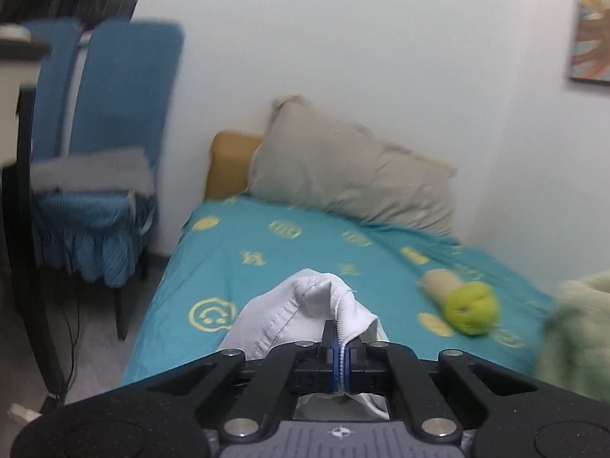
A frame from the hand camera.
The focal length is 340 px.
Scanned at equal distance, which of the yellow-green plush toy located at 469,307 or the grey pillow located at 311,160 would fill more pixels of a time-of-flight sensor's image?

the grey pillow

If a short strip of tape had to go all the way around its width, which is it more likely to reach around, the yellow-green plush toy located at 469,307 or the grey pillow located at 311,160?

the yellow-green plush toy

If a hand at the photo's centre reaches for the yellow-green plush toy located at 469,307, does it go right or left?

right

